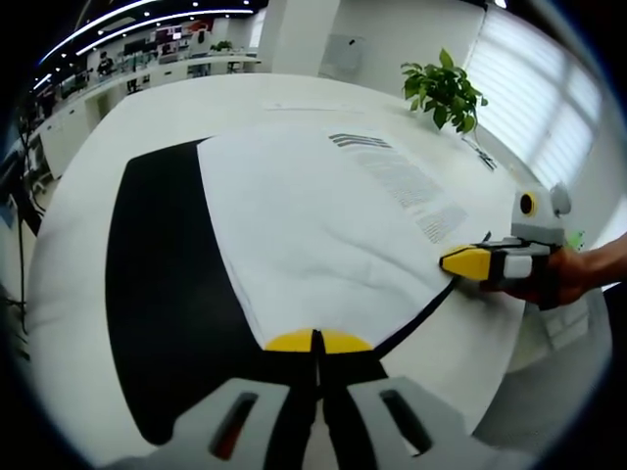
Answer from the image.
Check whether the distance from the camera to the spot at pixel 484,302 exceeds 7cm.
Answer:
Yes.
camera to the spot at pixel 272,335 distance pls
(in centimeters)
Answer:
About 11.4cm.
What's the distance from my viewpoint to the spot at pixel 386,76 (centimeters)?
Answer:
About 204.4cm.
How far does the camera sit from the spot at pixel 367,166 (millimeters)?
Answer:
About 259mm.
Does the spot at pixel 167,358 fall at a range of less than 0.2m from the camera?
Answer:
Yes.
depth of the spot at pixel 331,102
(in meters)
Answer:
About 0.502m.
